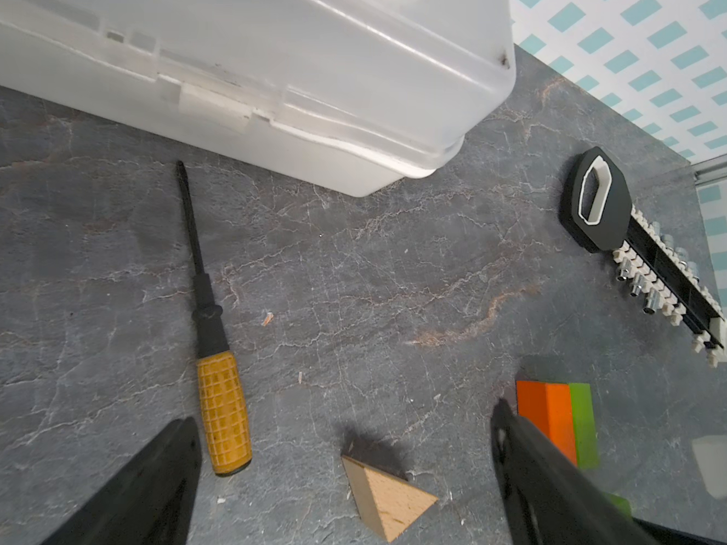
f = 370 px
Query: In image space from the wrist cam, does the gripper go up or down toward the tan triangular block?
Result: Down.
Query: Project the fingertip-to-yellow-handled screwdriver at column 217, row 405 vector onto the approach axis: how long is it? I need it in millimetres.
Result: Roughly 67 millimetres.
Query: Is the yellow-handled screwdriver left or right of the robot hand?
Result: Left.
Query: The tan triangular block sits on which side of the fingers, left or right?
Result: Right.
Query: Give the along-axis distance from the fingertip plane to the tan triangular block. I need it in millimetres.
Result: Roughly 63 millimetres.
